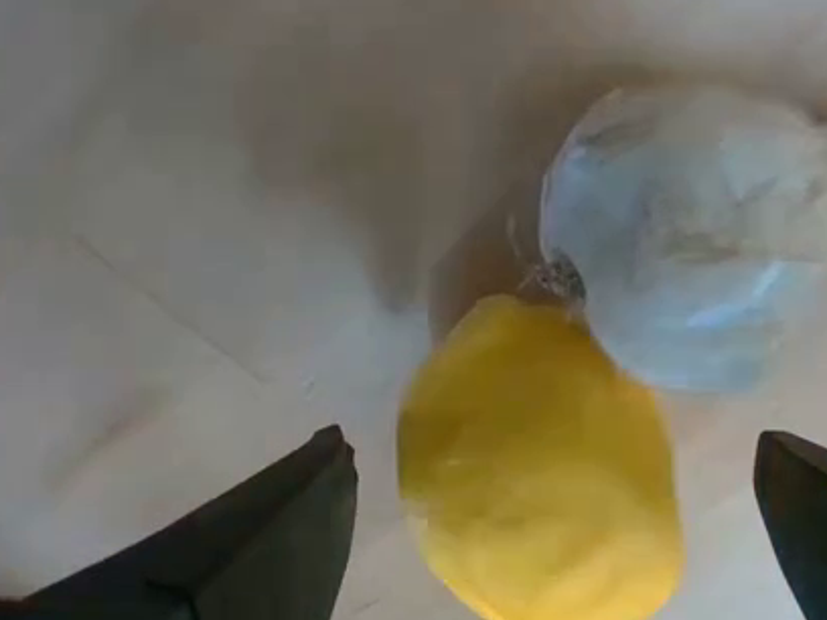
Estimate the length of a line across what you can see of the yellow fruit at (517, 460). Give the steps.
Physical span ≈ 5.9 cm
Opposite edges: (421, 369), (666, 600)
Span in the image = sqrt((666 - 421)^2 + (600 - 369)^2) = 337 px
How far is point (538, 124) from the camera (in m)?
0.111
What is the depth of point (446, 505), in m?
0.103
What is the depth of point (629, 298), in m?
0.086
